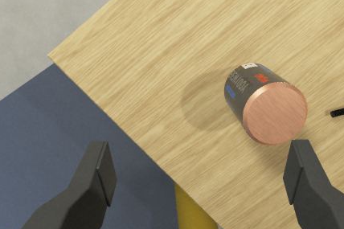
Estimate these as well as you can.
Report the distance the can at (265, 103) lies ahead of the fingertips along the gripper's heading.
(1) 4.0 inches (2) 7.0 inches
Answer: 2
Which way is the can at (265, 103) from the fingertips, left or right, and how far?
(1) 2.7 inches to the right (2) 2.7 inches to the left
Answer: 1
